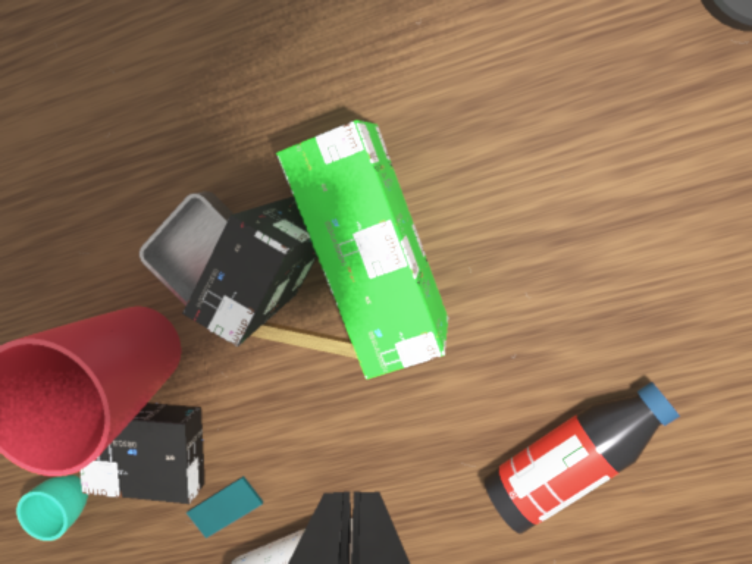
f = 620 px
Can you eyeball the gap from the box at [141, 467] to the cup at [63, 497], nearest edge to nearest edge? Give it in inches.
0.7 in
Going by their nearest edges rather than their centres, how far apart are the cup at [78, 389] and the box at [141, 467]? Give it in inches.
0.5 in
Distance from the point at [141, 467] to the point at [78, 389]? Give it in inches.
3.3 in
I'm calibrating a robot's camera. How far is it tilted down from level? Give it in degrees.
75 deg
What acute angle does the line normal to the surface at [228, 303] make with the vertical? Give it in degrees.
0 deg
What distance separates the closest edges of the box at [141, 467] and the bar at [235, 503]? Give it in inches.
0.5 in
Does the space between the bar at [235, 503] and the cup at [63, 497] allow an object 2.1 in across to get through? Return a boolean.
True
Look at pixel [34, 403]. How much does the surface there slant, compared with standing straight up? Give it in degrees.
6 deg
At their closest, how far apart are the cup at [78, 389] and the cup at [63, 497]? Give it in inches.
4.1 in
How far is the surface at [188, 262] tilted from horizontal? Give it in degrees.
0 deg
